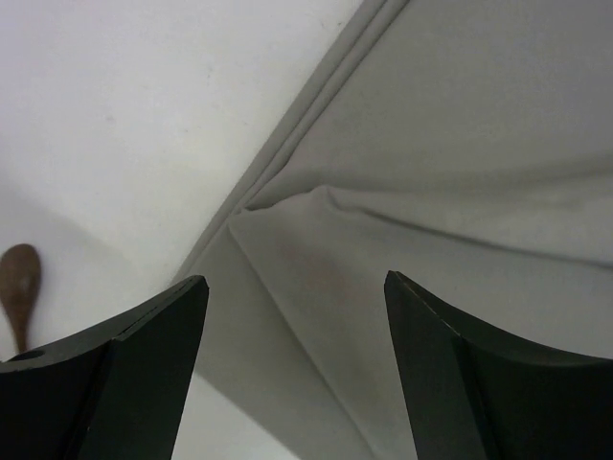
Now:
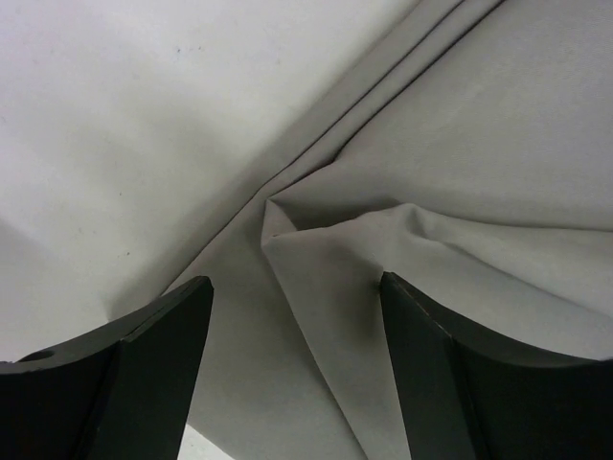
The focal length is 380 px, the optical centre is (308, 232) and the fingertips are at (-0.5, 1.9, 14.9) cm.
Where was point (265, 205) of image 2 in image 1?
[241, 209]
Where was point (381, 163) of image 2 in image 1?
[306, 165]
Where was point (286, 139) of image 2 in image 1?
[253, 166]
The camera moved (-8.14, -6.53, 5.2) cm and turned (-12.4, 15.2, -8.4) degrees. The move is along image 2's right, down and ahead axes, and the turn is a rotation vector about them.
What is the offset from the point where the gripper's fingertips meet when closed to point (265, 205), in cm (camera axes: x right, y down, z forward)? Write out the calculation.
In image 1: (241, 209)
Lens distortion: small
Without the rotation = (241, 209) rotated by (12.4, -15.2, 8.4) degrees = (135, 99)
Parallax in x = 135 - 265 = -130 px
Pixels from centre = 135 - 308 = -173 px
Depth = (focal length * move right - pixels from centre * move ahead) / parallax = (380 * (-8.14) - (-173) * 5.2) / (-130) = (-3093.2 - (-899.6)) / (-130) = -2193.6 / (-130) = 16.9 cm
Right of the camera = (x - centre x) * depth / focal length = (265 - 308) * 16.9 / 380 = -1.9 cm
Down from the camera = (y - centre y) * depth / focal length = (205 - 232) * 16.9 / 380 = -1.2 cm
From the fingertips = (right, down, depth) - fingertips = (-1.9, -1.2, 16.9) - (-0.5, 1.9, 14.9) = (-1.4, -3.1, 2.0) cm
Between the fingers? no
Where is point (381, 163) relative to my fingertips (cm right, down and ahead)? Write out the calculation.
In image 1: (306, 165)
Lens distortion: small
Without the rotation = (306, 165) rotated by (12.4, -15.2, 8.4) degrees = (217, 64)
Parallax in x = 217 - 381 = -164 px
Pixels from centre = 217 - 308 = -91 px
Depth = (focal length * move right - pixels from centre * move ahead) / parallax = (380 * (-8.14) - (-91) * 5.2) / (-164) = (-3093.2 - (-473.2)) / (-164) = -2620 / (-164) = 16.0 cm
Right of the camera = (x - centre x) * depth / focal length = (381 - 308) * 16.0 / 380 = 3.1 cm
Down from the camera = (y - centre y) * depth / focal length = (163 - 232) * 16.0 / 380 = -2.9 cm
From the fingertips = (right, down, depth) - fingertips = (3.1, -2.9, 16.0) - (-0.5, 1.9, 14.9) = (3.6, -4.8, 1.1) cm
Between the fingers? no
